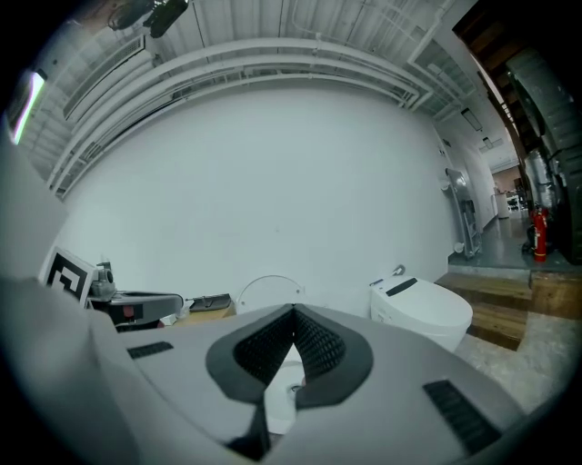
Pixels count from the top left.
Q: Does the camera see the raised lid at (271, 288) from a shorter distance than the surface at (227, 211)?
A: Yep
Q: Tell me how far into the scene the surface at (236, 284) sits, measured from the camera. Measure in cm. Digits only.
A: 83.5
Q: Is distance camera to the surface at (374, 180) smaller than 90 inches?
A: Yep
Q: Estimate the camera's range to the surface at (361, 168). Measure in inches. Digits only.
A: 39.5
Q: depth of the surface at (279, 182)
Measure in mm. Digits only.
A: 915
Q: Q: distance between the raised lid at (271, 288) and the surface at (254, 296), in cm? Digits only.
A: 9.5
